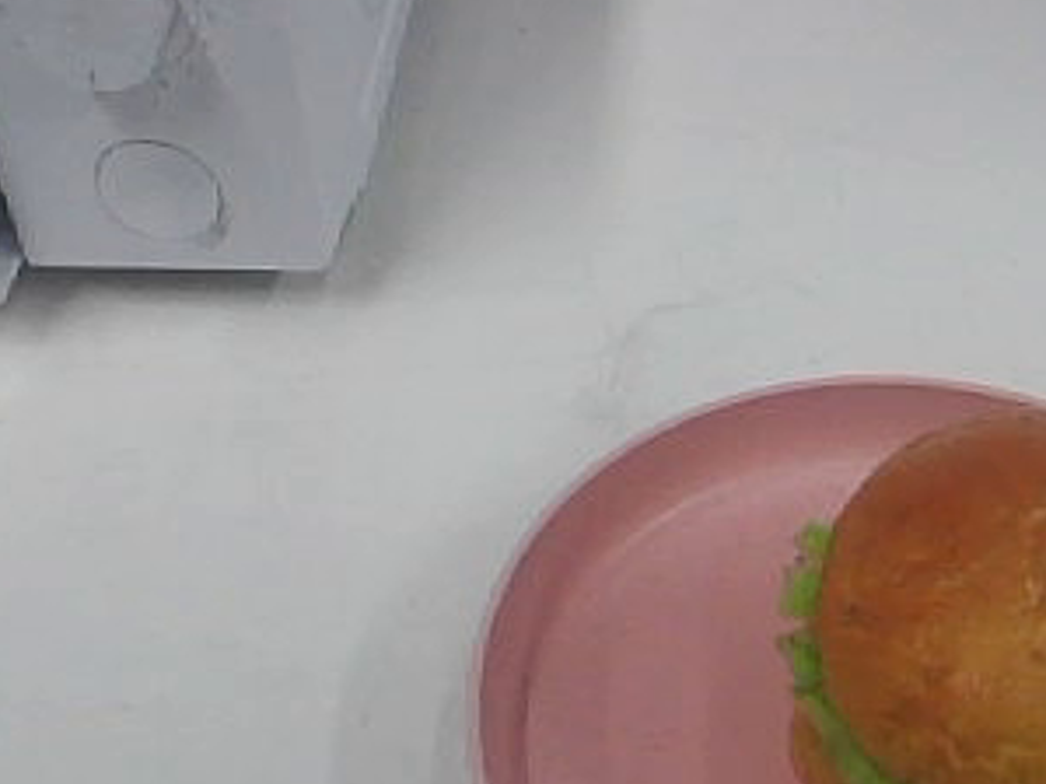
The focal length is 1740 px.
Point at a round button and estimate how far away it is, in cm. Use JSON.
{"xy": [159, 187], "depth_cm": 50.6}
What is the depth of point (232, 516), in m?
0.48
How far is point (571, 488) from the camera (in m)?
0.45
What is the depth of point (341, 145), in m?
0.53
